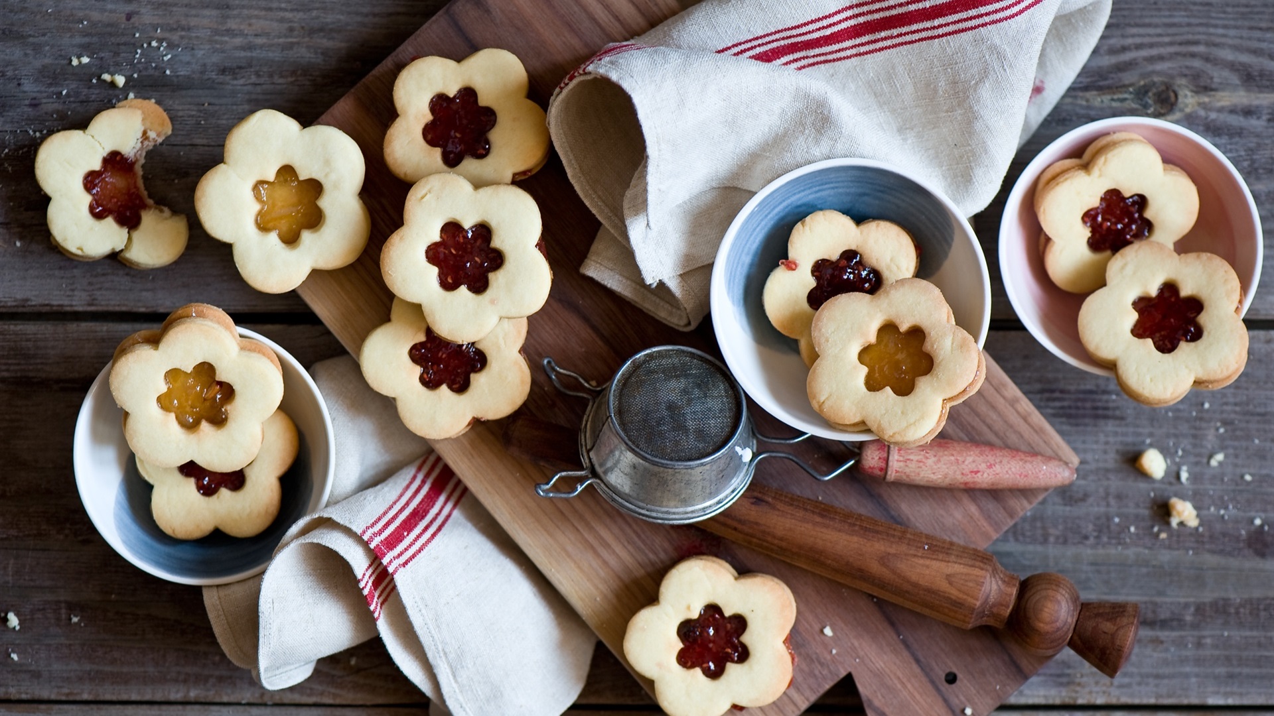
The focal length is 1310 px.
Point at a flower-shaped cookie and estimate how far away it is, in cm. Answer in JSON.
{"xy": [286, 200], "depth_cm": 48.1}
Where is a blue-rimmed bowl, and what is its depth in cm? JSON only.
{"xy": [770, 244], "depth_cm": 47.8}
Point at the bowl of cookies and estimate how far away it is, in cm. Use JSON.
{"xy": [1135, 255], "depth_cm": 47.0}
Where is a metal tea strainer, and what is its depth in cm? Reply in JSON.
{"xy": [668, 437], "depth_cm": 44.6}
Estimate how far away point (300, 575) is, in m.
0.488
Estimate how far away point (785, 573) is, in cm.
49.0
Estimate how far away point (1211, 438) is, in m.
0.521
